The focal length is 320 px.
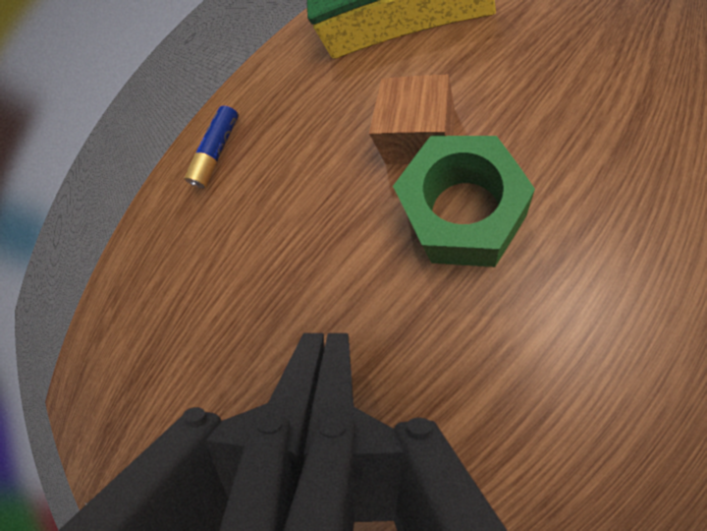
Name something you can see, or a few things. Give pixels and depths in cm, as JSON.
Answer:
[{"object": "nut", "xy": [464, 167], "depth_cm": 10.0}, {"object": "block", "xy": [410, 115], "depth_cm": 10.2}, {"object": "battery", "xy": [211, 147], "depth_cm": 15.8}]

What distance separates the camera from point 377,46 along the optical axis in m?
0.148

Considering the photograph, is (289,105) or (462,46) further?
(289,105)

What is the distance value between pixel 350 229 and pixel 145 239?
0.148m

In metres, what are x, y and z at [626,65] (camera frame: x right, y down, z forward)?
(0.135, -0.099, 0.092)

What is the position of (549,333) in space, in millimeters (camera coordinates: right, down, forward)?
(63, 22, 87)

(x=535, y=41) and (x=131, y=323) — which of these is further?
(x=131, y=323)

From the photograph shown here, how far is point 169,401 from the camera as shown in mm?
137

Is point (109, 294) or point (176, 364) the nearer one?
point (176, 364)

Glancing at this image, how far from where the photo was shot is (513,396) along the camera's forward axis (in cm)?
8.6

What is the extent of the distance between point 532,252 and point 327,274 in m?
0.076

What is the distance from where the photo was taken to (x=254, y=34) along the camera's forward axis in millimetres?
1729

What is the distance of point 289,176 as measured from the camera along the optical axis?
5.62 inches

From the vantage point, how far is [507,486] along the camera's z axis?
78mm

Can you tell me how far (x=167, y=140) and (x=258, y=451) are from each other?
2231 mm

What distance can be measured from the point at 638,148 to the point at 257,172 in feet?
0.582

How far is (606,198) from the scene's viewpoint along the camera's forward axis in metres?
0.088

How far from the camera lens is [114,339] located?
17.0 centimetres
